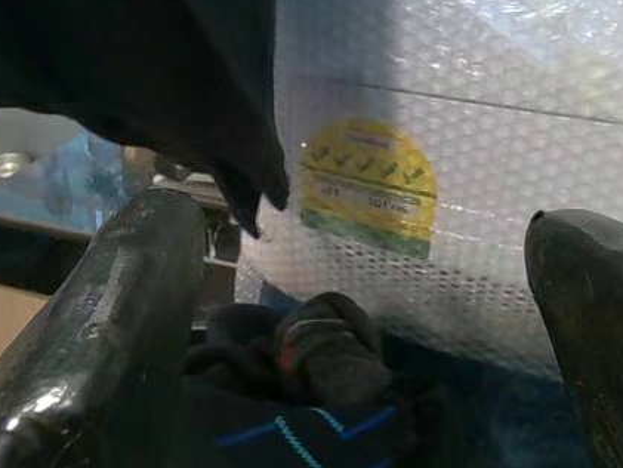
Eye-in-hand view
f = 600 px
<question>Wider than 20 cm? I mean the yellow sticker.</question>
<answer>No.</answer>
<question>What's the camera depth reading for the yellow sticker? I need it in centimeters. No need to be exact.</question>
<answer>34 cm.</answer>
